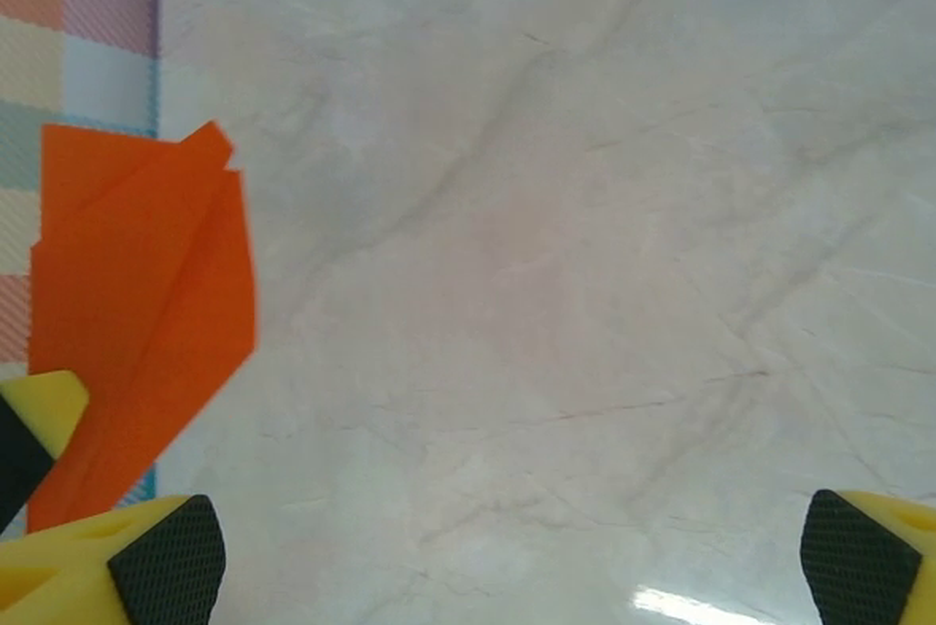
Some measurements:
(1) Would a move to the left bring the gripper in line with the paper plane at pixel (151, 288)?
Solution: yep
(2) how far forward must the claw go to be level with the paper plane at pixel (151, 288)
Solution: 17.6 centimeters
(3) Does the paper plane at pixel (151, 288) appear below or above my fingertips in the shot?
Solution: above
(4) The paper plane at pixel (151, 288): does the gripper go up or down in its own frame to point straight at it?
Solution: down
